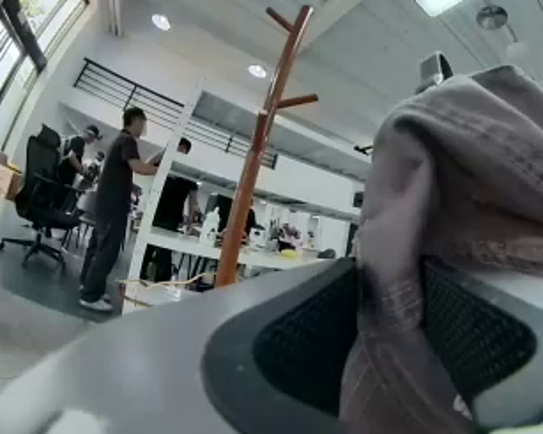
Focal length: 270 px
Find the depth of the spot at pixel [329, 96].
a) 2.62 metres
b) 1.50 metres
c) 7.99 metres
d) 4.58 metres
a
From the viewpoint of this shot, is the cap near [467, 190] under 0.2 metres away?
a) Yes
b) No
a
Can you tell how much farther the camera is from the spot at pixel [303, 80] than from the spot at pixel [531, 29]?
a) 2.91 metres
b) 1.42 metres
b
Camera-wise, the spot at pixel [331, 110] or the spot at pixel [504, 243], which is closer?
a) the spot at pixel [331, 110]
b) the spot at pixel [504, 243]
b
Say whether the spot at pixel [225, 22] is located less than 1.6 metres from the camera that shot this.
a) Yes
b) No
b
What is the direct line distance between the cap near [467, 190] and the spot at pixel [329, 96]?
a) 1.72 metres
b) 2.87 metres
b
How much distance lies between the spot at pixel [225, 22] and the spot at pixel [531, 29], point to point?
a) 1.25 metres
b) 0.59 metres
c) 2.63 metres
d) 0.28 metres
c
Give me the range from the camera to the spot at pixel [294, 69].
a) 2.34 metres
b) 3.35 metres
a
